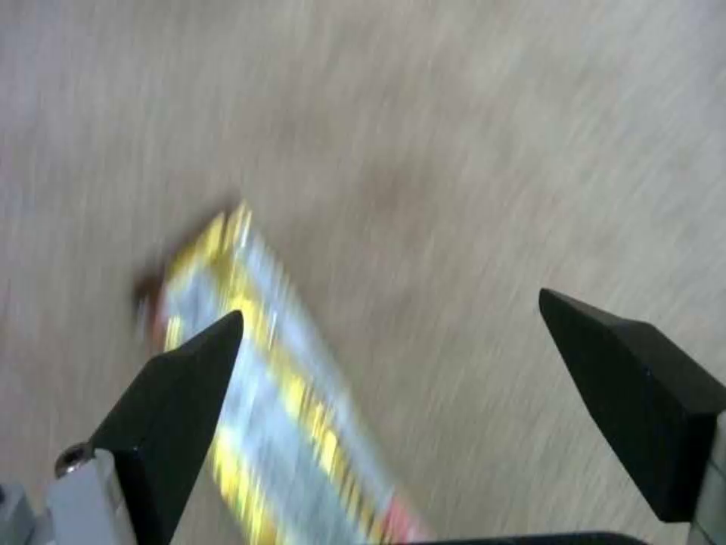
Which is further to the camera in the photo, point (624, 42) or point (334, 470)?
point (624, 42)

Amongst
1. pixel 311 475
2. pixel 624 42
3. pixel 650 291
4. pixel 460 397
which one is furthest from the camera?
pixel 624 42

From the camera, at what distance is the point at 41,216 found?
0.20m

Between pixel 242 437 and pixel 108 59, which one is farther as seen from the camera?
pixel 108 59

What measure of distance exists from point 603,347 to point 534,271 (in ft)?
0.48

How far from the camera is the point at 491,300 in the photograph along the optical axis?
225mm

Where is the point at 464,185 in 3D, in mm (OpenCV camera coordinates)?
(67, -40, 244)

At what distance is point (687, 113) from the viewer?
0.975ft

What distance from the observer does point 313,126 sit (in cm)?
23.7

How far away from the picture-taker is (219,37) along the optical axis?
24.4 centimetres

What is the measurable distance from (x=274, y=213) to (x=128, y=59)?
0.12 metres

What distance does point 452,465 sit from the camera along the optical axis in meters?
0.20

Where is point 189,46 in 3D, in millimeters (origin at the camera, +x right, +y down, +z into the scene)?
(-111, -107, 238)

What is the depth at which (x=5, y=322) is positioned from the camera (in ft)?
0.59

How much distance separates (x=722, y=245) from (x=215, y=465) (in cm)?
35.2

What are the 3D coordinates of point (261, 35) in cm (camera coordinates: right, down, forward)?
(-6.8, -11.7, 25.0)

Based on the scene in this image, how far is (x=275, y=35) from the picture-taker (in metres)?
0.25

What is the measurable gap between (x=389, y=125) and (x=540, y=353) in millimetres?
143

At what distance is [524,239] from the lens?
0.24 metres

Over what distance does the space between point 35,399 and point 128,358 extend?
1.60 inches

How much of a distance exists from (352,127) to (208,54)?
0.326 feet

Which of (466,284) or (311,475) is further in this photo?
(466,284)

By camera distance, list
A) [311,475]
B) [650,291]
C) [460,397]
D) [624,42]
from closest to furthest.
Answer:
1. [311,475]
2. [460,397]
3. [650,291]
4. [624,42]
